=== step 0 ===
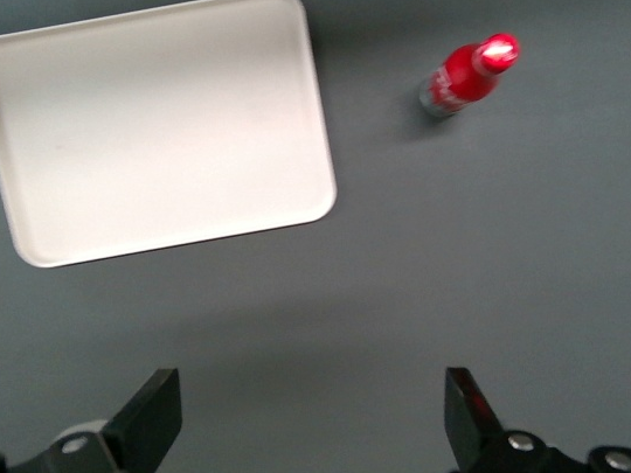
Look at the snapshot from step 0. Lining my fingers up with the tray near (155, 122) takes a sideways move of 7.9 in to the left.
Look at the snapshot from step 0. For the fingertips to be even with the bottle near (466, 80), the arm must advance 10.1 in.
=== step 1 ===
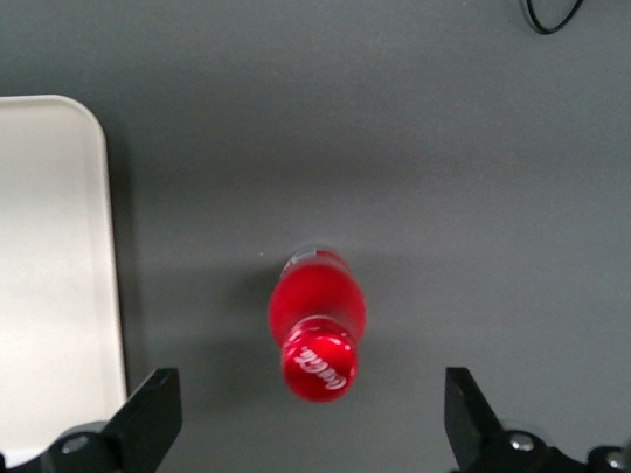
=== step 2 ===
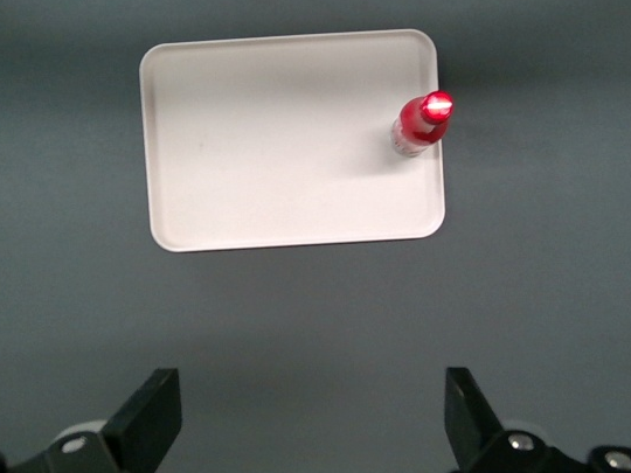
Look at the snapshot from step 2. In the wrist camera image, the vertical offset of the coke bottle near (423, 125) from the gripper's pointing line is 4.3 in up.
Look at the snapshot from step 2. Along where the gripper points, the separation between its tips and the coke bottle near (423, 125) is 11.9 in.
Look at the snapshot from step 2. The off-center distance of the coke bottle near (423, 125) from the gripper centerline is 3.7 in to the right.
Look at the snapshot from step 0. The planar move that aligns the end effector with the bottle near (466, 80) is 4.8 in to the right and 5.7 in up.
